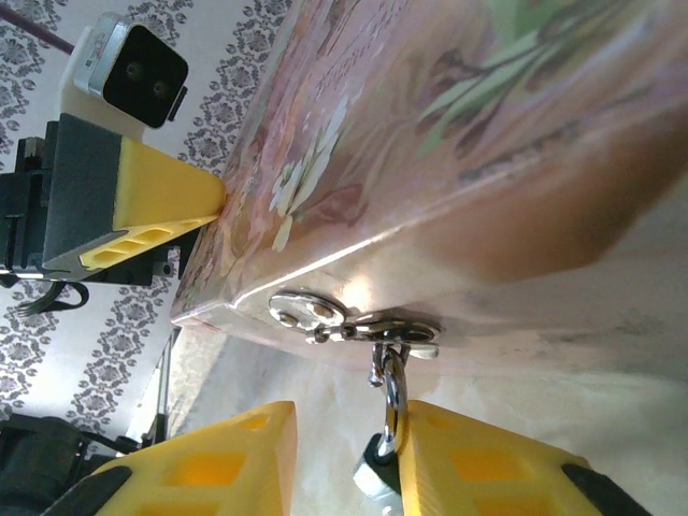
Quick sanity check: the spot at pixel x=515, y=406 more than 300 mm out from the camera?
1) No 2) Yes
1
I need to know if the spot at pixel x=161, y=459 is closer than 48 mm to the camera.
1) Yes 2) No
2
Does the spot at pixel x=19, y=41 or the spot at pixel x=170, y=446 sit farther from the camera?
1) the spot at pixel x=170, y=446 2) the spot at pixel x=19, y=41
2
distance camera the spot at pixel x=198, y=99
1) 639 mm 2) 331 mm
1
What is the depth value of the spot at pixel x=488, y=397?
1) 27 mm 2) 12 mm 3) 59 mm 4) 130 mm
4
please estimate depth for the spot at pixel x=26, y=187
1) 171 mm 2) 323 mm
1
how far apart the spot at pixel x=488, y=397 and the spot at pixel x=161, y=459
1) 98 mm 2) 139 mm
1
